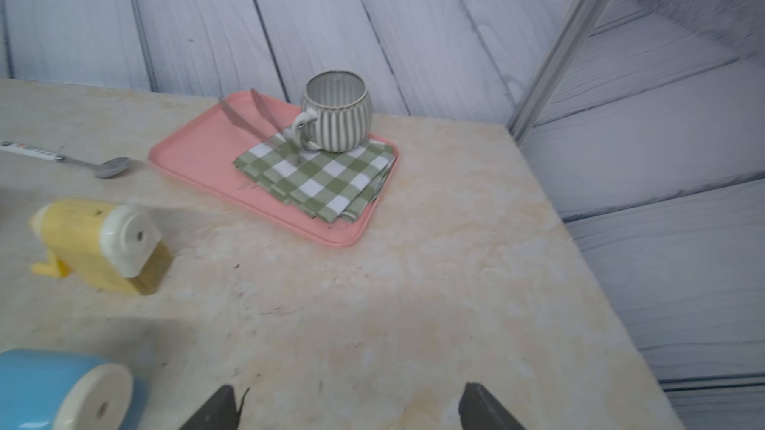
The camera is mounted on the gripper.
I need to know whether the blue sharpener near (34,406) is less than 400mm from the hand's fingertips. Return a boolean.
True
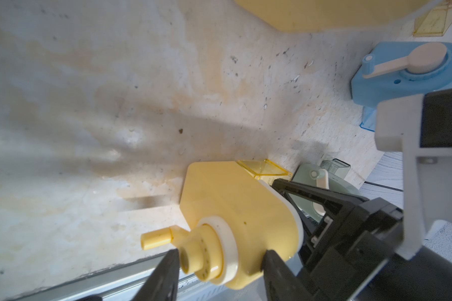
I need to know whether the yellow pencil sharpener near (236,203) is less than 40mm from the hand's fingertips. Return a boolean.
True
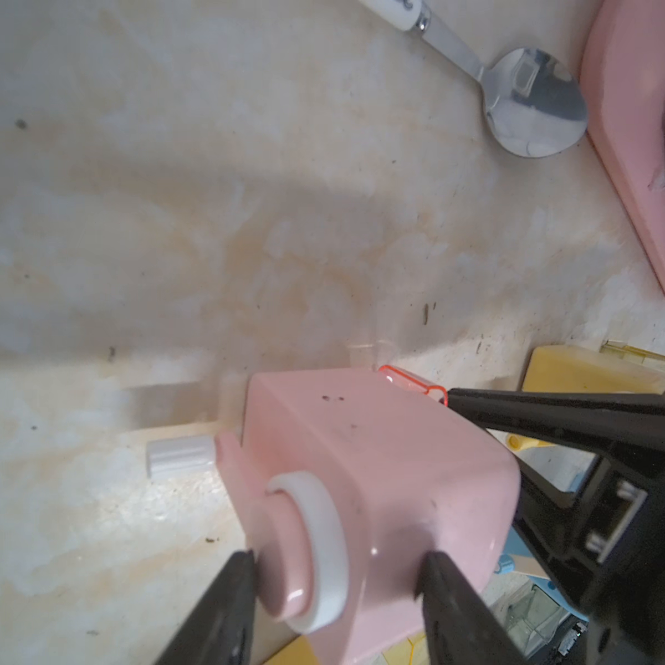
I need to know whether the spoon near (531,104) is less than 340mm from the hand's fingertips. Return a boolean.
True
